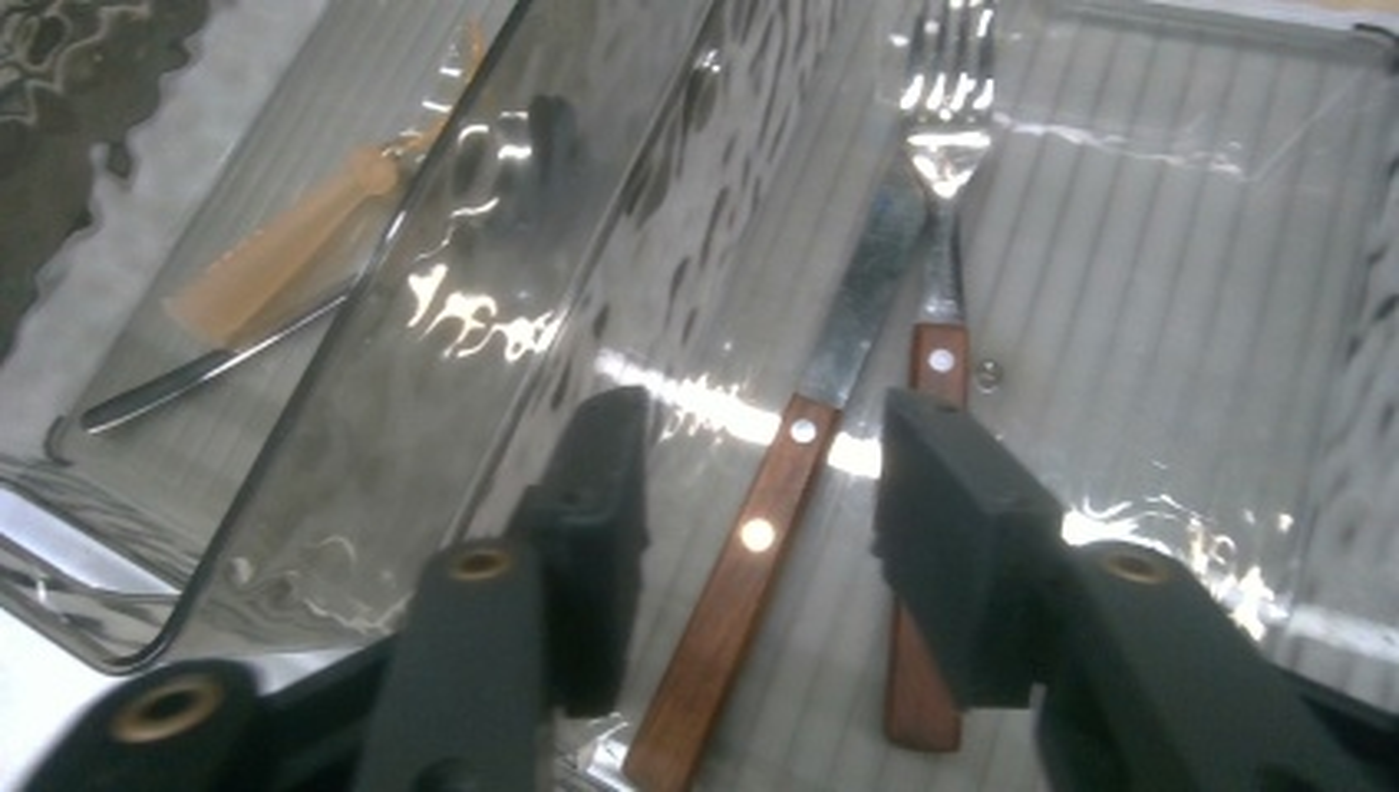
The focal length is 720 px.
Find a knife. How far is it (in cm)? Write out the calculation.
Position in the image: (727, 618)
Edges: (760, 466), (809, 488)
Apparent span = √((809 − 760)² + (488 − 466)²) = 54 px
Real span ≈ 1.3 cm
Depth = focal length × real span / apparent span = 720 × 1.3 / 54 = 17.3 cm
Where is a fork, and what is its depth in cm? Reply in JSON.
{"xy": [948, 90], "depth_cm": 21.1}
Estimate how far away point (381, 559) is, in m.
0.17
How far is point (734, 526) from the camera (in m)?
0.18
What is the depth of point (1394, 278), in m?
0.16
